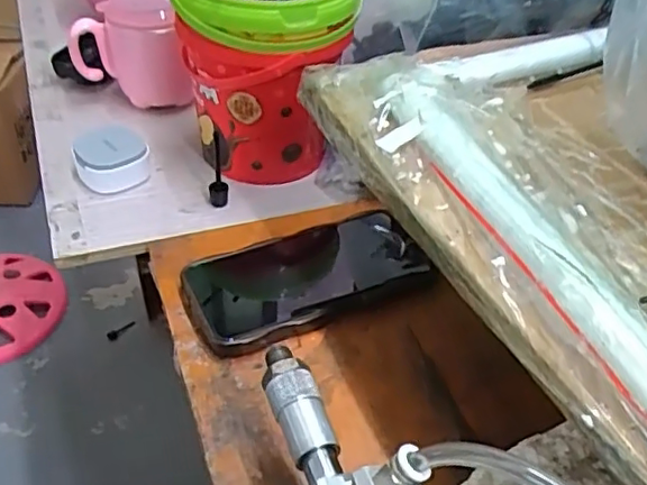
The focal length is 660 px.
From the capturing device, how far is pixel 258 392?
389 mm

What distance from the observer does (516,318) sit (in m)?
0.260

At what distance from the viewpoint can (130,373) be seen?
4.199 ft

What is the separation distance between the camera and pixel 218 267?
604 millimetres

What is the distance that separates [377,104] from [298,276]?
0.911 feet

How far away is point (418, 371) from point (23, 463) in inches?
38.33

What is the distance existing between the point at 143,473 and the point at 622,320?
1073 mm

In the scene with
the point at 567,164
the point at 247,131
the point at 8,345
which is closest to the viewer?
the point at 567,164

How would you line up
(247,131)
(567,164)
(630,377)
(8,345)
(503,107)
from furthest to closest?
(8,345)
(247,131)
(503,107)
(567,164)
(630,377)

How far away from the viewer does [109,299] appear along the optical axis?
1416mm

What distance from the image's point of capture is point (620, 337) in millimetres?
234

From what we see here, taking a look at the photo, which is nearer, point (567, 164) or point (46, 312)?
point (567, 164)

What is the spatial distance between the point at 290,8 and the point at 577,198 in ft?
0.762

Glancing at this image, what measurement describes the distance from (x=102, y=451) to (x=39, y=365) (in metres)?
0.223

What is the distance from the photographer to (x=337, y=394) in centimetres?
39.3

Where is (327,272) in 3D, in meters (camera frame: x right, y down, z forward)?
(0.004, 0.029, 0.633)

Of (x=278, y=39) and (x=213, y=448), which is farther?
(x=278, y=39)

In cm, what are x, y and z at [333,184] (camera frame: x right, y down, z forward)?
(0.8, -4.8, 54.9)

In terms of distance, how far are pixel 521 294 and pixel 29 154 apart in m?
1.483

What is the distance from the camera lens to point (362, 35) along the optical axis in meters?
0.579

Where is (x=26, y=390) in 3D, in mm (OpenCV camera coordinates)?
(-555, 276, 1230)

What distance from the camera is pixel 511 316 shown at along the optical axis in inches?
10.31
